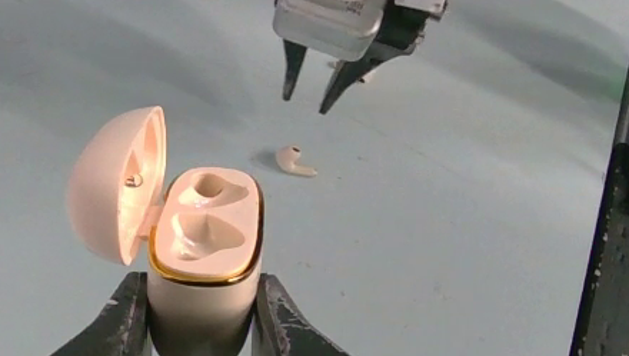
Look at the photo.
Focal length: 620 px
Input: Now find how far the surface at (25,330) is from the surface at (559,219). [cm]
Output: around 39.2 cm
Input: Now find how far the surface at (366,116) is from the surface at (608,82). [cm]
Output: around 24.1 cm
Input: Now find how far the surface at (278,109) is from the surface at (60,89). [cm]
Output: around 15.9 cm
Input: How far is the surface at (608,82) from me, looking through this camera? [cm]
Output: around 59.1 cm
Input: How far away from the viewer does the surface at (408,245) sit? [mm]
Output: around 446 mm
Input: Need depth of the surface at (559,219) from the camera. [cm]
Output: around 49.9 cm
